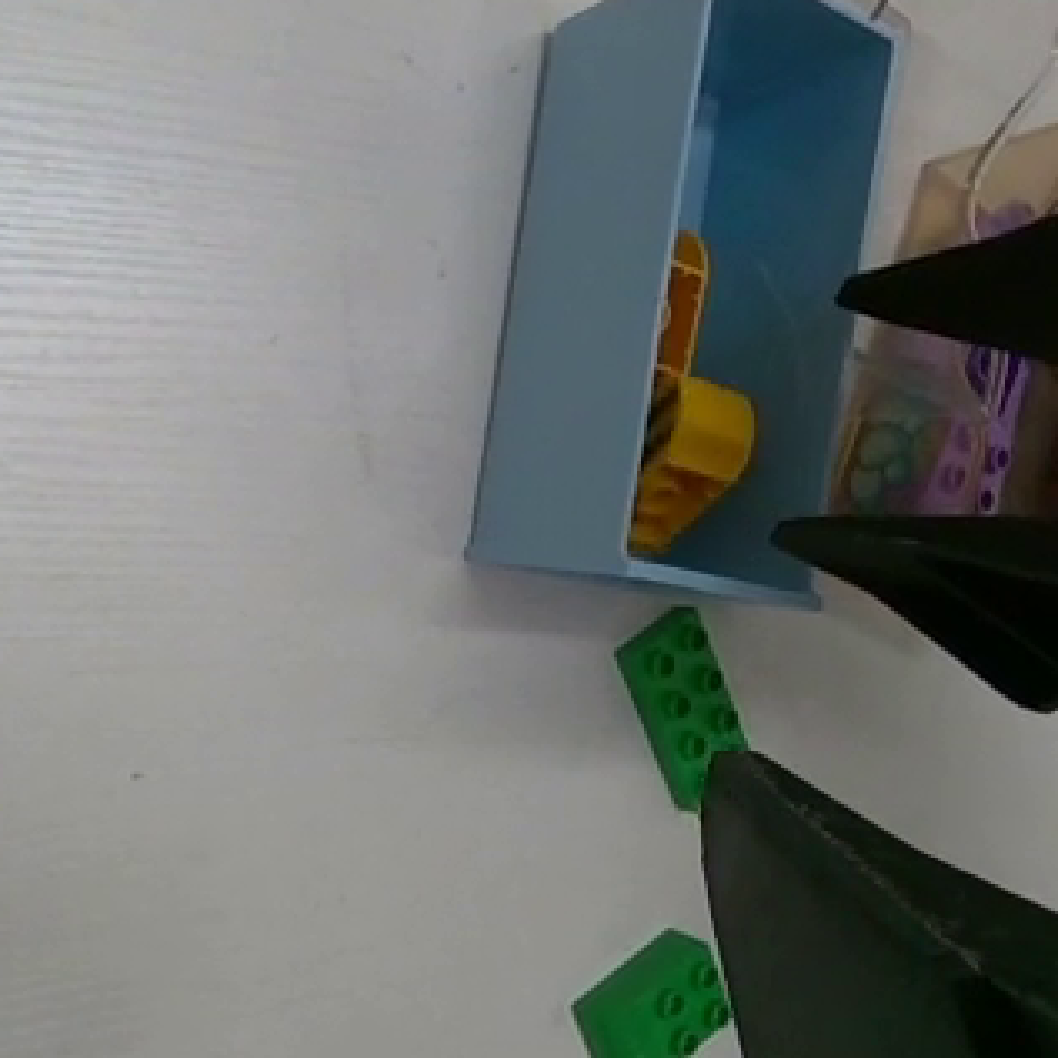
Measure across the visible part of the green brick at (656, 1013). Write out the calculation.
Physical size ≈ 3.5 cm
Opposite edges: (621, 969), (687, 1053)
Size in pixels = √((687 - 621)² + (1053 - 969)²) = 107 px
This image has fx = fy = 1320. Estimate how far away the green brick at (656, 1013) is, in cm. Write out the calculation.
Distance from the camera = focal length · physical size / size in pixels = 1320 · 3.5 / 107 = 43.2 cm
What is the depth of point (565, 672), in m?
0.42
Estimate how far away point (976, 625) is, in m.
0.32
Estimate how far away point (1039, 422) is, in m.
0.52
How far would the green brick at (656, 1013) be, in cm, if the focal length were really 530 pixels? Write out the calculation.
Distance from the camera = focal length · physical size / size in pixels = 530 · 3.5 / 107 = 17.3 cm
